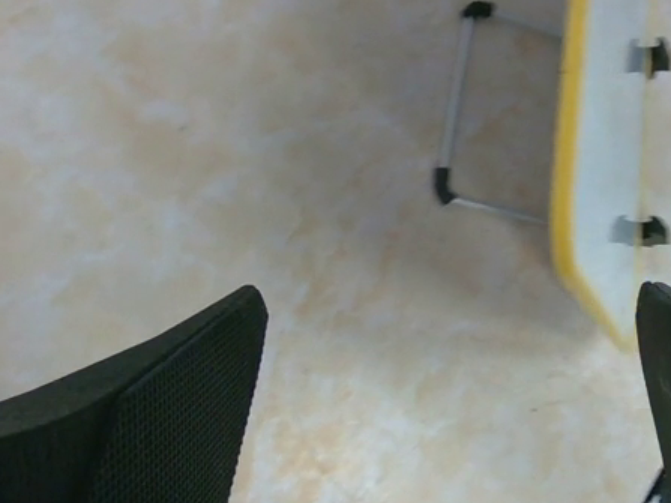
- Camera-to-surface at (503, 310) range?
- 17.1 in, roughly.
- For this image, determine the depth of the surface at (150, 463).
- Roughly 3.9 in from the viewpoint.
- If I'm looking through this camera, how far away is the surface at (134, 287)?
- The surface at (134, 287) sits about 15.5 in away.
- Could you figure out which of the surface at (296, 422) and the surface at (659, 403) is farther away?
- The surface at (296, 422) is more distant.
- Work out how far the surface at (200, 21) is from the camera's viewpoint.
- Roughly 16.7 in from the viewpoint.
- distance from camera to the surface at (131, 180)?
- I'd say 15.8 in.
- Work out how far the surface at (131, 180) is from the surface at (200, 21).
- Estimated: 4.4 in.
